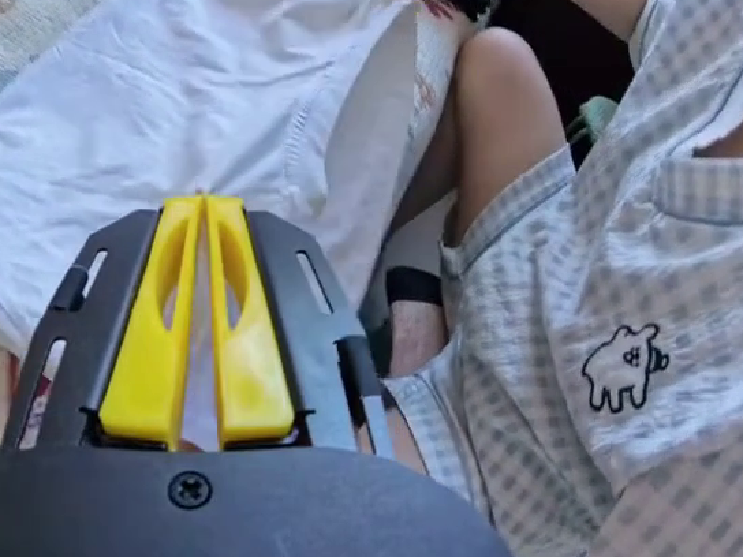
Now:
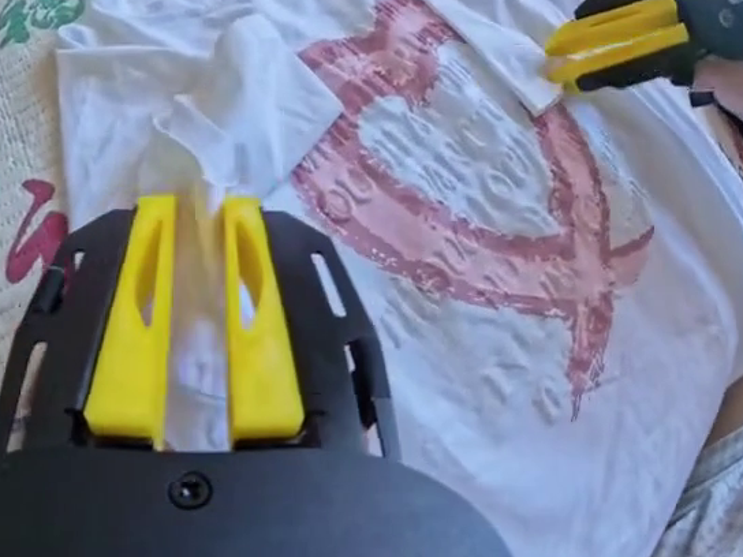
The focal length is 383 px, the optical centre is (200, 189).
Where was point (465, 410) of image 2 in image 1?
[65, 122]
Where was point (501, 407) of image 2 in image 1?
[92, 120]
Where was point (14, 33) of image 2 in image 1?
out of view
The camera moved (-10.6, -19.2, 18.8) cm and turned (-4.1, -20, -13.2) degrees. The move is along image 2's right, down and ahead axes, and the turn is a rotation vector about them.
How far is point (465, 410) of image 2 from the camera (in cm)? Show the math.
Same point in image 1: (65, 122)
Lens distortion: too large to triangulate
Depth by eye ~ 13.4 cm
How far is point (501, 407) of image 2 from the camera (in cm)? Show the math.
Same point in image 1: (92, 120)
Lens distortion: too large to triangulate
Depth by eye ~ 13.1 cm
